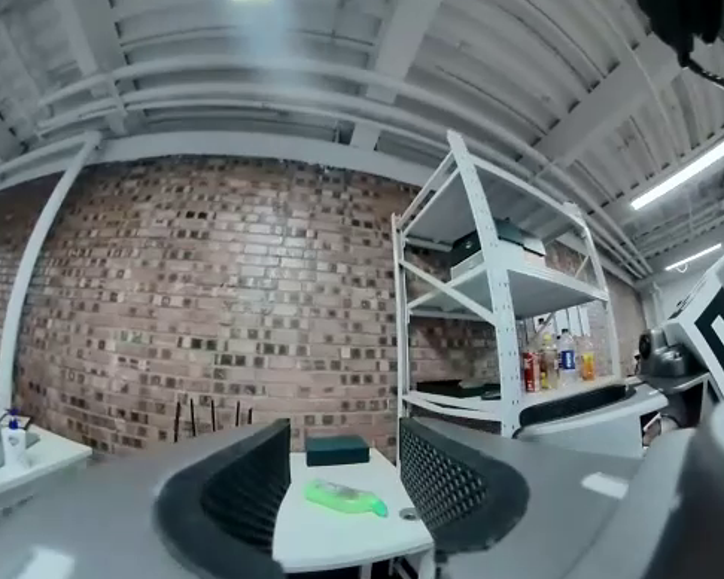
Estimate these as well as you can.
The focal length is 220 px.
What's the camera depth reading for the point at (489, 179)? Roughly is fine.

0.8 m.

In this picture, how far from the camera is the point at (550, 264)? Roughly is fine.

1.8 m.

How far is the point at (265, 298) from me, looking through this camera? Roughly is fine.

0.9 m.

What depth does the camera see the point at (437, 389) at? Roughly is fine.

0.8 m.

